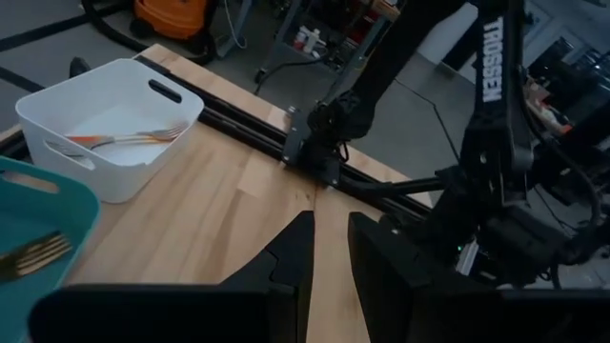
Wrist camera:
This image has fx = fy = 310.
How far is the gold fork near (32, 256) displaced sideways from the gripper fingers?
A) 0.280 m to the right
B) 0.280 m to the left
B
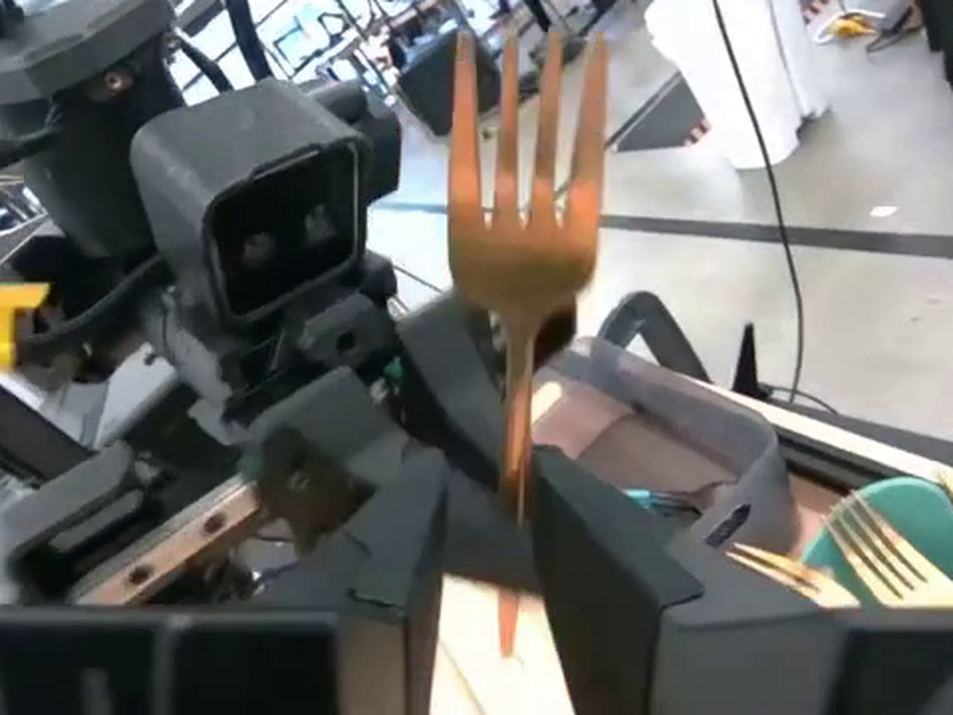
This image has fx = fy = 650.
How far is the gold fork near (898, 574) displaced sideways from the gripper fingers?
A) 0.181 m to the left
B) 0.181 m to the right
B
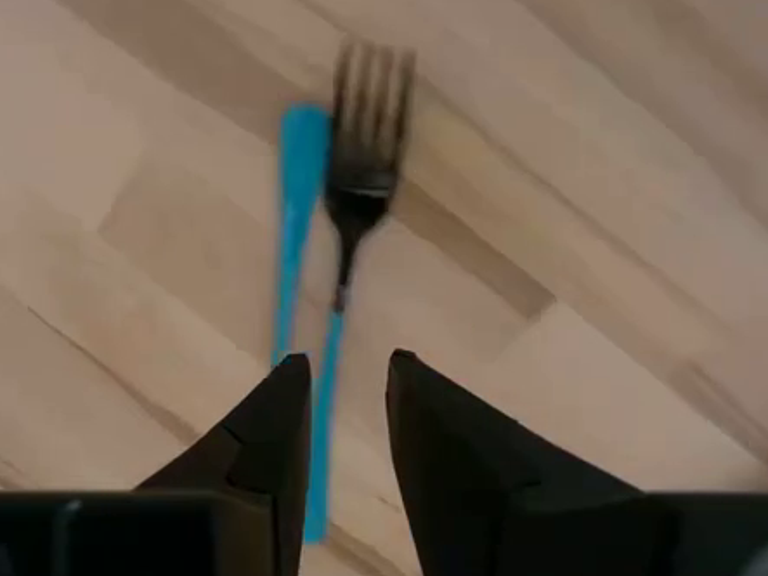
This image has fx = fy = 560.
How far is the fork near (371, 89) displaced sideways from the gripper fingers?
0.013 m to the right.
